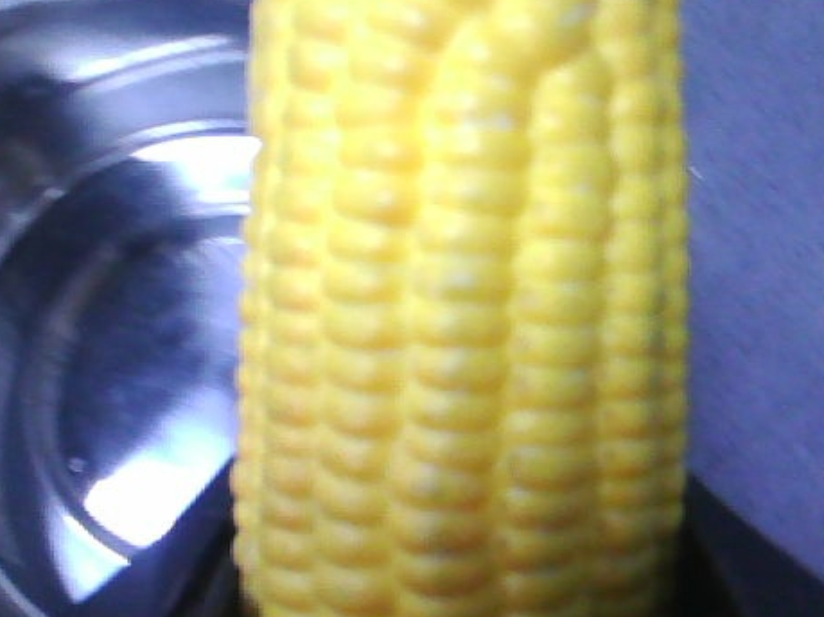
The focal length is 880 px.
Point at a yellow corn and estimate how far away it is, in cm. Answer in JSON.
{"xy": [456, 479], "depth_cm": 7.0}
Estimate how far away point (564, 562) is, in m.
0.073
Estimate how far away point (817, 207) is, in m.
0.394
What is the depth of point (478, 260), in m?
0.070
